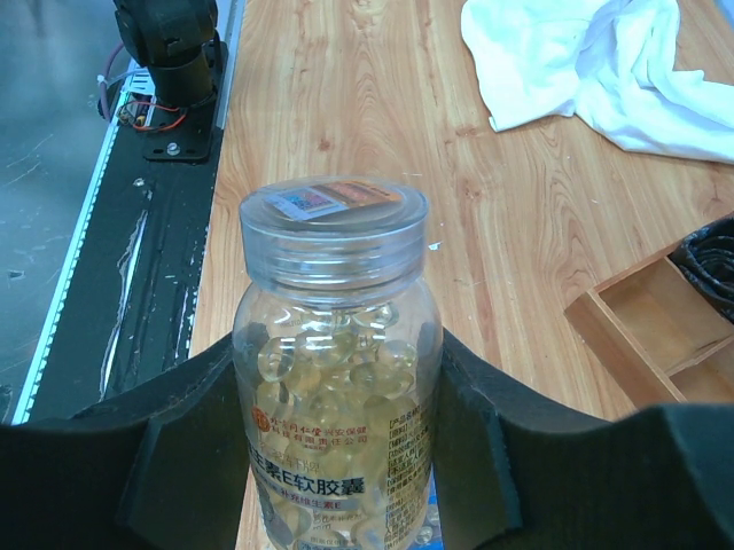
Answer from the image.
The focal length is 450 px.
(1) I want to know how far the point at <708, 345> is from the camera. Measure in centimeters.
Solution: It's roughly 38.8 centimeters from the lens.
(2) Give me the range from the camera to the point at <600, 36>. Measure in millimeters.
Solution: Estimated at 536 millimeters.
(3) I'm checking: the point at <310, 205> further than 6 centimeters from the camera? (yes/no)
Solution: Yes.
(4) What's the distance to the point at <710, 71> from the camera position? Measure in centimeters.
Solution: Somewhere near 59.7 centimeters.
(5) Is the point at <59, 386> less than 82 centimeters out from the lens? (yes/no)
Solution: Yes.
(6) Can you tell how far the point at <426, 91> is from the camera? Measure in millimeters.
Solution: Somewhere near 555 millimeters.
